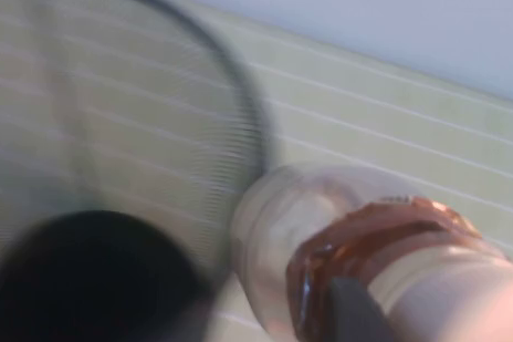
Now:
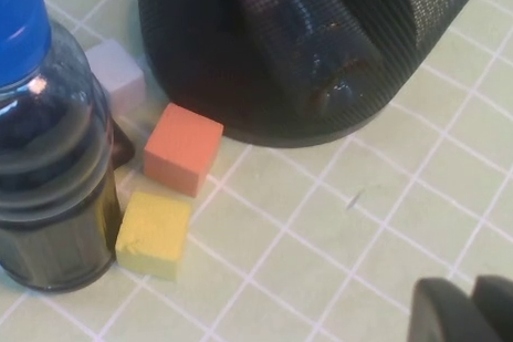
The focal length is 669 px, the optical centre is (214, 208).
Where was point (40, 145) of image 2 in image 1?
out of view
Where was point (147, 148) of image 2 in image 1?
out of view
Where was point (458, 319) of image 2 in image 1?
on the gripper
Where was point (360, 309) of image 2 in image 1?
out of view
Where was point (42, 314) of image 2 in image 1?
out of view
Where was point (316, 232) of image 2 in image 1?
out of view
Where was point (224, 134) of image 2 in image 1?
out of view
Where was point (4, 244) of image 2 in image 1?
out of view
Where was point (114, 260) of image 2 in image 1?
out of view
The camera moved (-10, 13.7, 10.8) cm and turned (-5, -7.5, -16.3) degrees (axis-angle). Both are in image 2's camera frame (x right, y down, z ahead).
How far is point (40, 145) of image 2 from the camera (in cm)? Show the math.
Same point in image 1: out of view, so can't triangulate
Depth by eye ≈ 25.3 cm
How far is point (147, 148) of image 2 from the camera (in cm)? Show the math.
Same point in image 1: out of view, so can't triangulate
Depth by eye ≈ 39.6 cm
